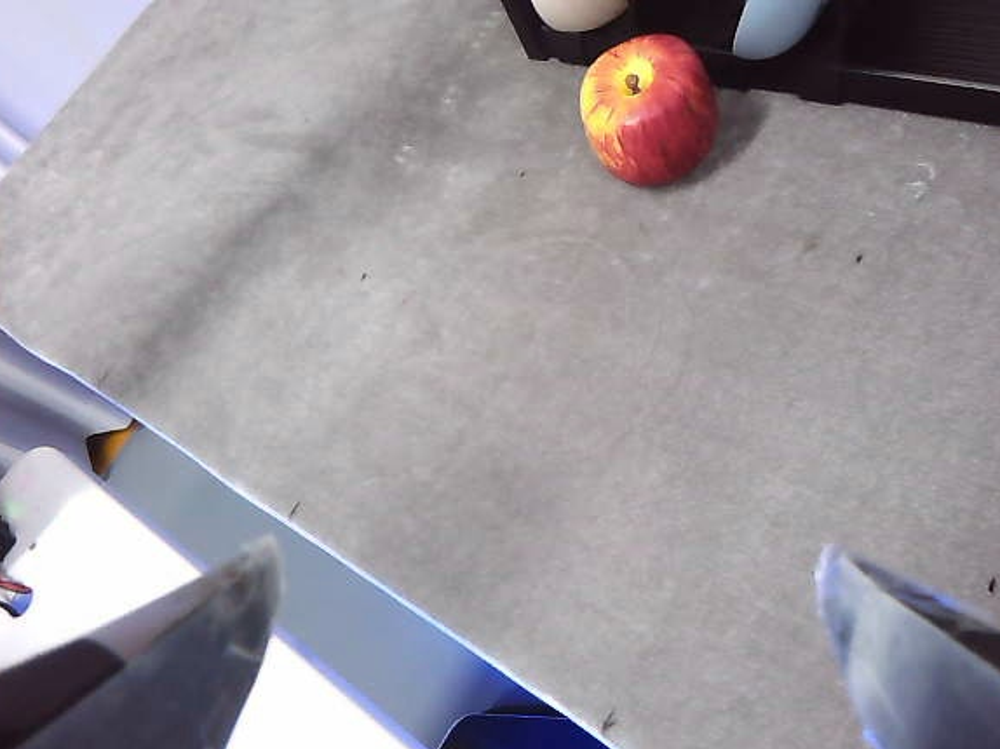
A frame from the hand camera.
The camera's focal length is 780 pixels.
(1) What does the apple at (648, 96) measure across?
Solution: ~0.067 meters
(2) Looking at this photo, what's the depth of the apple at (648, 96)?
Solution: ~0.396 meters
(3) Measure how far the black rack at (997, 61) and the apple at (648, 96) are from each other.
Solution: ~0.174 meters
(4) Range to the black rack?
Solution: ~0.392 meters
